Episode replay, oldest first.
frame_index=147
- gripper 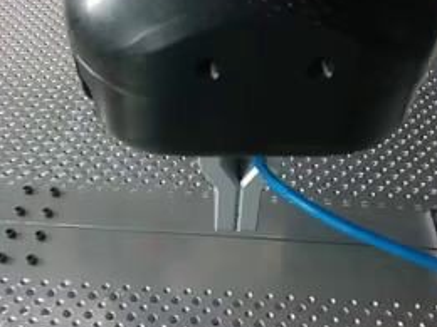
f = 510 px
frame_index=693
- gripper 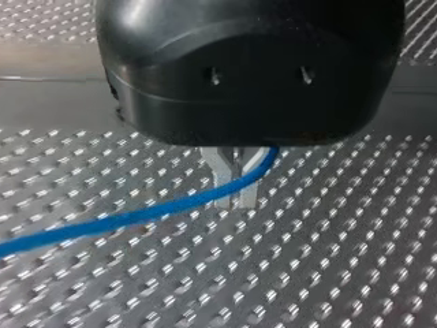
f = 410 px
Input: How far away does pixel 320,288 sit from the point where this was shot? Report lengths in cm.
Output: ~25.2 cm
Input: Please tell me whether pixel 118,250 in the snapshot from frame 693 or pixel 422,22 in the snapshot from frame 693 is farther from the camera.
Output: Pixel 422,22 in the snapshot from frame 693
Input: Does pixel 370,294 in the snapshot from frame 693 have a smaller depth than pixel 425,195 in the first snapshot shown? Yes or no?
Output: Yes
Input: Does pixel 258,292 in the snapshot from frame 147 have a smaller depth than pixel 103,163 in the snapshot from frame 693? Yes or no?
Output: No
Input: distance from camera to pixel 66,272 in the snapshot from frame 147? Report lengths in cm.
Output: ~49.5 cm
